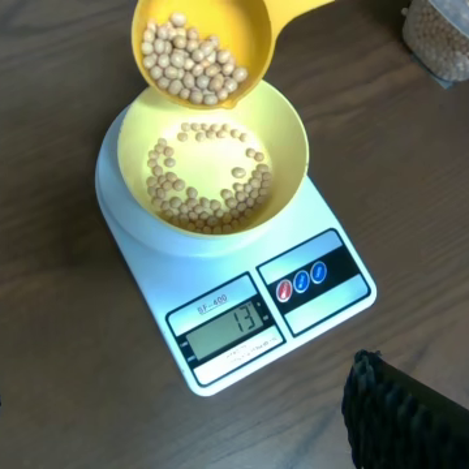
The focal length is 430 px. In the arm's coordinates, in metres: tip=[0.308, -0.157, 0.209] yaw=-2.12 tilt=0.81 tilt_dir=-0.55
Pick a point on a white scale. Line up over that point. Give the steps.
White scale: at (248, 295)
Going straight down, the gripper lands at: (169, 390)
Gap right in the picture ~ 0.054 m
Gap up in the picture ~ 0.063 m
Picture right, in the arm's axes = (cos(yaw), sin(yaw)) = (cos(-2.12), sin(-2.12)) = (-0.522, -0.853)
Picture up, in the arm's axes = (-sin(yaw), cos(yaw)) = (0.853, -0.522)
Move = gap right * picture right + gap up * picture up = 0.054 * (-0.522, -0.853) + 0.063 * (0.853, -0.522) = (0.026, -0.079) m
Target = tip + move = (0.308, -0.157) + (0.026, -0.079) = (0.334, -0.236) m
Length of the move = sqrt(0.026**2 + (-0.079)**2) = 0.083 m
Lined up before moving (within 0.02 m)? 0.083 >= 0.02, so no
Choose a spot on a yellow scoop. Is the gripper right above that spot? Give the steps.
Yellow scoop: at (248, 21)
Going straight down, the gripper lands at: (169, 390)
Gap right in the picture ~ 0.034 m
Gap up in the picture ~ 0.157 m
Picture right, in the arm's axes = (cos(yaw), sin(yaw)) = (cos(-2.12), sin(-2.12)) = (-0.522, -0.853)
Picture up, in the arm's axes = (-sin(yaw), cos(yaw)) = (0.853, -0.522)
Move = gap right * picture right + gap up * picture up = 0.034 * (-0.522, -0.853) + 0.157 * (0.853, -0.522) = (0.116, -0.111) m
Target = tip + move = (0.308, -0.157) + (0.116, -0.111) = (0.424, -0.268) m
Length of the move = sqrt(0.116**2 + (-0.111)**2) = 0.161 m
Lined up (within 0.02 m)? 0.161 >= 0.02, so no
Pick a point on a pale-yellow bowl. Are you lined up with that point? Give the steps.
Pale-yellow bowl: at (262, 116)
Going straight down, the gripper lands at: (169, 390)
Gap right in the picture ~ 0.063 m
Gap up in the picture ~ 0.179 m
Picture right, in the arm's axes = (cos(yaw), sin(yaw)) = (cos(-2.12), sin(-2.12)) = (-0.522, -0.853)
Picture up, in the arm's axes = (-sin(yaw), cos(yaw)) = (0.853, -0.522)
Move = gap right * picture right + gap up * picture up = 0.063 * (-0.522, -0.853) + 0.179 * (0.853, -0.522) = (0.120, -0.147) m
Target = tip + move = (0.308, -0.157) + (0.120, -0.147) = (0.428, -0.304) m
Length of the move = sqrt(0.120**2 + (-0.147)**2) = 0.190 m
Lined up (within 0.02 m)? 0.190 >= 0.02, so no
